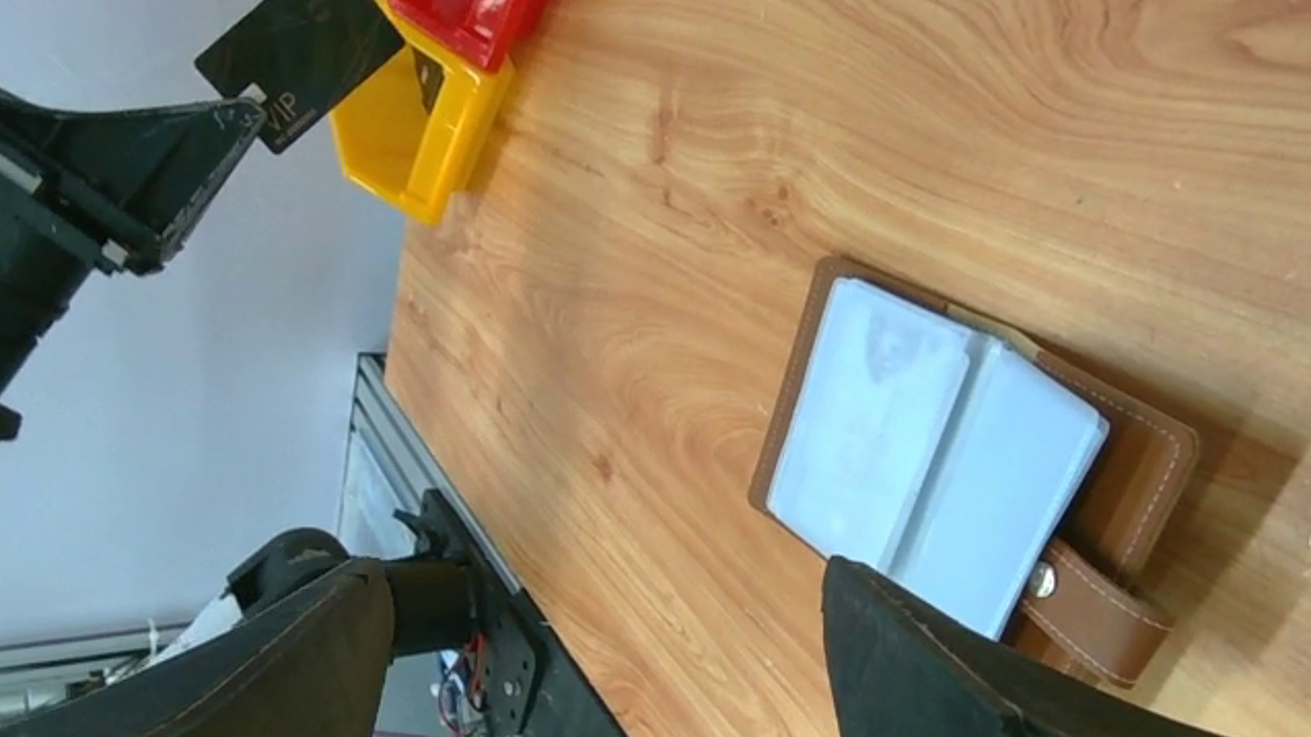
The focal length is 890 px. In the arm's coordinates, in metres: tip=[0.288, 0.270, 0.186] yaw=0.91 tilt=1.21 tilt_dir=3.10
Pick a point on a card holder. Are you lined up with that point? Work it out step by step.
Card holder: pixel (1089, 626)
Going straight down, the gripper lands at: (1074, 534)
Error right in the picture ≈ 0.003 m
Error up in the picture ≈ -0.024 m
Picture right, in the arm's axes = (cos(yaw), sin(yaw)) = (cos(0.91), sin(0.91)) = (0.614, 0.790)
Picture up, in the arm's axes = (-sin(yaw), cos(yaw)) = (-0.790, 0.614)
Move = error right * picture right + error up * picture up = 0.003 * (0.614, 0.790) + (-0.024) * (-0.790, 0.614) = (0.021, -0.012) m
Target = tip + move = (0.288, 0.270) + (0.021, -0.012) = (0.309, 0.258) m
Length of the move = sqrt(0.021^2 + (-0.012)^2) = 0.024 m
Lined up (within 0.02 m)? 0.024 >= 0.02, so no
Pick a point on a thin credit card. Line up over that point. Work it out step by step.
Thin credit card: pixel (307, 46)
Going straight down, the gripper lands at: (1074, 534)
Error right in the picture ≈ -0.368 m
Error up in the picture ≈ 0.252 m
Picture right, in the arm's axes = (cos(yaw), sin(yaw)) = (cos(0.91), sin(0.91)) = (0.614, 0.790)
Picture up, in the arm's axes = (-sin(yaw), cos(yaw)) = (-0.790, 0.614)
Move = error right * picture right + error up * picture up = -0.368 * (0.614, 0.790) + 0.252 * (-0.790, 0.614) = (-0.425, -0.136) m
Target = tip + move = (0.288, 0.270) + (-0.425, -0.136) = (-0.137, 0.134) m
Length of the move = sqrt((-0.425)^2 + (-0.136)^2) = 0.446 m
Lined up before the move (within 0.02 m)? 0.446 >= 0.02, so no
